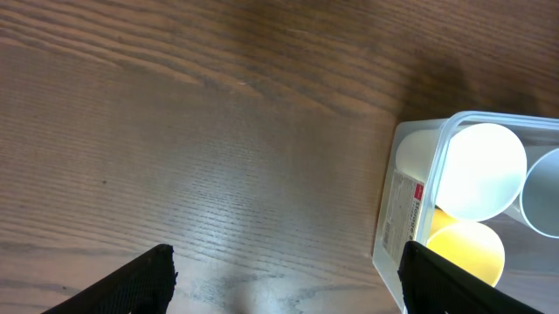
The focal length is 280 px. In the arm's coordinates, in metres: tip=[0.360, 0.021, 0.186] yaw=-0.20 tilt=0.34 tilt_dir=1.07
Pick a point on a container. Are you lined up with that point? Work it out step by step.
Container: at (536, 130)
Where the gripper would land: (260, 165)
Error right in the image: about 0.220 m
Error up in the image: about 0.039 m
Image right, in the arm's axes = (cos(yaw), sin(yaw)) = (cos(-0.20), sin(-0.20)) = (0.980, -0.199)
Image up, in the arm's axes = (-sin(yaw), cos(yaw)) = (0.199, 0.980)
Move = error right * image right + error up * image up = 0.220 * (0.980, -0.199) + 0.039 * (0.199, 0.980) = (0.223, -0.006) m
Target = tip + move = (0.360, 0.021) + (0.223, -0.006) = (0.583, 0.015) m
Length of the move = sqrt(0.223^2 + (-0.006)^2) = 0.223 m
Lined up (within 0.02 m)? 0.223 >= 0.02, so no
